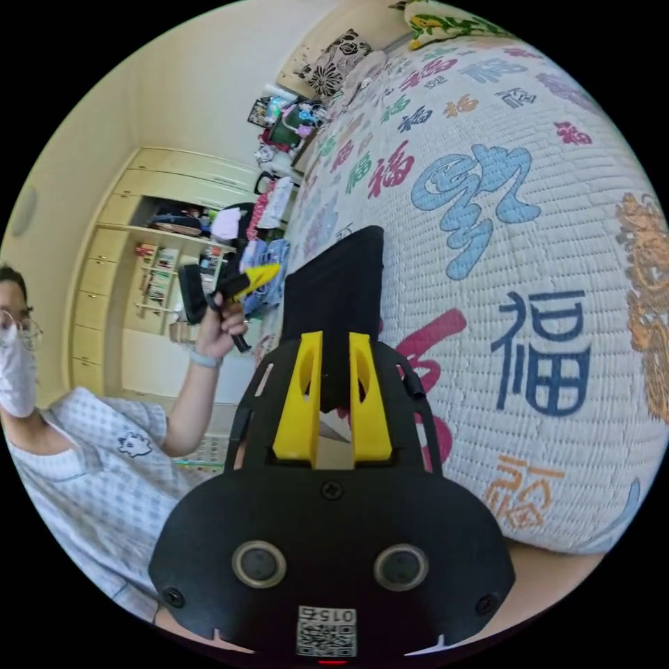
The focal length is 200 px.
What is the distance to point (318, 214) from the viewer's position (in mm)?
491

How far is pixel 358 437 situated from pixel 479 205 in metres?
0.21

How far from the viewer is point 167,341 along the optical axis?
2.05 m

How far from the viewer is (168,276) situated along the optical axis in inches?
75.72

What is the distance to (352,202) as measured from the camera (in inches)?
12.93

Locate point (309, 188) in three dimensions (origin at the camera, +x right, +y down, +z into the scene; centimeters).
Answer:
(-11.1, -62.7, 66.9)

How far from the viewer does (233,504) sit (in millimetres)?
38

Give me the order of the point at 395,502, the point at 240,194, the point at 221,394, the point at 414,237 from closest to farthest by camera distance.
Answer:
the point at 395,502 → the point at 414,237 → the point at 240,194 → the point at 221,394

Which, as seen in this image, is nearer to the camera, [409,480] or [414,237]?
[409,480]

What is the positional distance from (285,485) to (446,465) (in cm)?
14.2

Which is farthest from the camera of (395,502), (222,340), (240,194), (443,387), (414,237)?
(240,194)

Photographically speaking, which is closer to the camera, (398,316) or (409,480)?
(409,480)

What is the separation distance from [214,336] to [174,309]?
260.1 cm

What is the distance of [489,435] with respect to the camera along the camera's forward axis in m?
0.10

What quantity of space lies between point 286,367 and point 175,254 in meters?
3.00

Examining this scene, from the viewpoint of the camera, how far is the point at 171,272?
1937 mm

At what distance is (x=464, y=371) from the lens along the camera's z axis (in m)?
0.13

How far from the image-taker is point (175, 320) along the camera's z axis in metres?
2.06

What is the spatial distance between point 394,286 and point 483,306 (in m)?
0.10

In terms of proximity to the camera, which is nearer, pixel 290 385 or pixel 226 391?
pixel 290 385

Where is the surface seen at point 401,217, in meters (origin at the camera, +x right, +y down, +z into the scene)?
(0.082, -0.153, 0.210)

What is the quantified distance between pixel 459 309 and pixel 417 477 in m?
0.14

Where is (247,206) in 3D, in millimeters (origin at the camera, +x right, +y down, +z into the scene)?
(-873, -1298, 1540)
